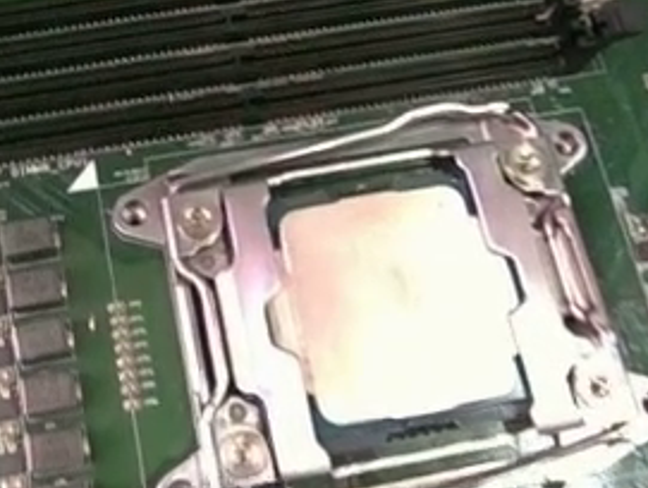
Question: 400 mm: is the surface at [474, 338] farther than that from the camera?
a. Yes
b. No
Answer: b.

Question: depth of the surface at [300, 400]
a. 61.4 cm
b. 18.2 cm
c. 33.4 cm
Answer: b.

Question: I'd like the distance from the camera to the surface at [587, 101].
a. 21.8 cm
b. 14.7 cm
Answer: a.

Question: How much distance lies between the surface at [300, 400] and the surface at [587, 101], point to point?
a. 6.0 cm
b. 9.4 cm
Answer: b.

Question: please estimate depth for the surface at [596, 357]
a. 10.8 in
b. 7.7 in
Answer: b.

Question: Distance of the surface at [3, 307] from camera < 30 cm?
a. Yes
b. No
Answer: a.

